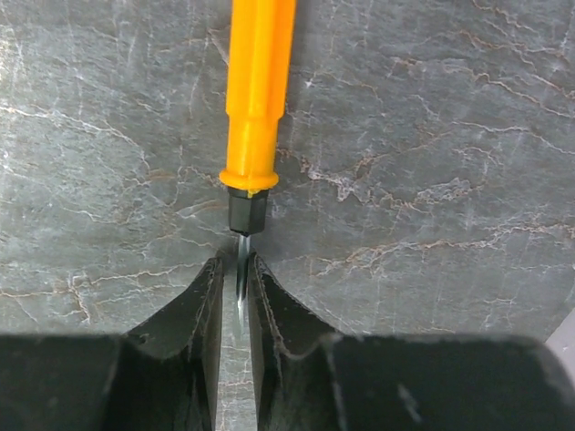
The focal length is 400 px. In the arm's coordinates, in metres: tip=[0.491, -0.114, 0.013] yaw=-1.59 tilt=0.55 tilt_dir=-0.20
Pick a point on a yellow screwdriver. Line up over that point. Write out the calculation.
Yellow screwdriver: pixel (256, 172)
Where the gripper would land: (234, 258)
Offset right in the image ≈ 0.006 m
Offset up in the image ≈ 0.038 m
Image right, in the arm's axes = (cos(yaw), sin(yaw)) = (cos(-1.59), sin(-1.59)) = (-0.019, -1.000)
Image up, in the arm's axes = (-sin(yaw), cos(yaw)) = (1.000, -0.019)
Move = offset right × image right + offset up × image up = 0.006 × (-0.019, -1.000) + 0.038 × (1.000, -0.019) = (0.038, -0.007) m
Goal = tip + move = (0.491, -0.114) + (0.038, -0.007) = (0.529, -0.121) m
Length of the move = √(0.038² + (-0.007)²) = 0.039 m
Lined up before the move (within 0.02 m)? 0.039 ≥ 0.02, so no
